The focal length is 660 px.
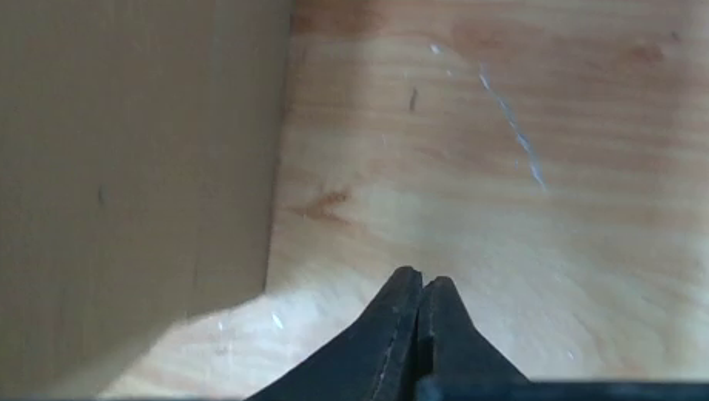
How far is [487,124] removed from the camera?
0.196 meters

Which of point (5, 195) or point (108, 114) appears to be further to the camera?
point (108, 114)

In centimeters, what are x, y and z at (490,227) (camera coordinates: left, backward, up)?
(-4.2, -19.6, -0.8)

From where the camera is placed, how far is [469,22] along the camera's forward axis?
0.653 feet

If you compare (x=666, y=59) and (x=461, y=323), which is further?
(x=666, y=59)

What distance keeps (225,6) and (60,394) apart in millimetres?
114

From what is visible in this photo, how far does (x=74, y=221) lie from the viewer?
0.167 meters

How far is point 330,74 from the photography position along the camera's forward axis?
0.734 feet

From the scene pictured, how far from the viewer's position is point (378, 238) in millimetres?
215

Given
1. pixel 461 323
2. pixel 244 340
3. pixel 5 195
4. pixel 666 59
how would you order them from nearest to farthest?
pixel 461 323
pixel 5 195
pixel 666 59
pixel 244 340

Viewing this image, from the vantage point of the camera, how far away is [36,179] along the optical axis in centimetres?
15.6

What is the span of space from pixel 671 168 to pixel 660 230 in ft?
0.056

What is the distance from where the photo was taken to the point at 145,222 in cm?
18.6

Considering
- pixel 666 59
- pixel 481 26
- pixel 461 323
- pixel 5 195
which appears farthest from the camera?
pixel 481 26

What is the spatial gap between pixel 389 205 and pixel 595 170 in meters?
0.066

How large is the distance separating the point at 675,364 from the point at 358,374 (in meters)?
0.122

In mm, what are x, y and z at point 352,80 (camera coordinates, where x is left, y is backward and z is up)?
(0, -219, 39)

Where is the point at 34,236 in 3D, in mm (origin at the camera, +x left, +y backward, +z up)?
(70, -158, -8)

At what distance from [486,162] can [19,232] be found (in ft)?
0.397

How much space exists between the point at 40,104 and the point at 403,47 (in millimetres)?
104

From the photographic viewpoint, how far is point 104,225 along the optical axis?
17.4 cm

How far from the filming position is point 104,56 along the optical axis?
16.7cm

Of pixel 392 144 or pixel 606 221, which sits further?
pixel 392 144
